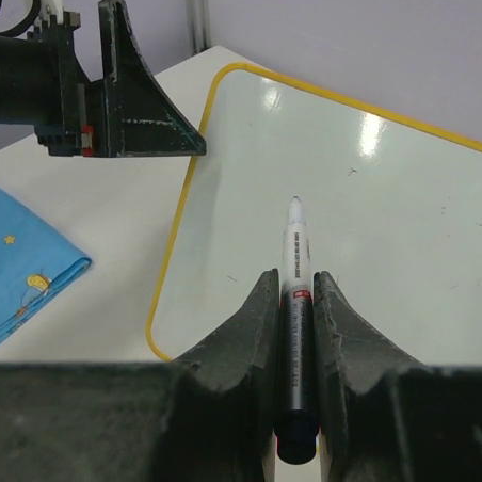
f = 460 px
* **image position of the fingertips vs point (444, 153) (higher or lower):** lower
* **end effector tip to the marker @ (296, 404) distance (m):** 0.058
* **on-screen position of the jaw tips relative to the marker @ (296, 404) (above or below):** above
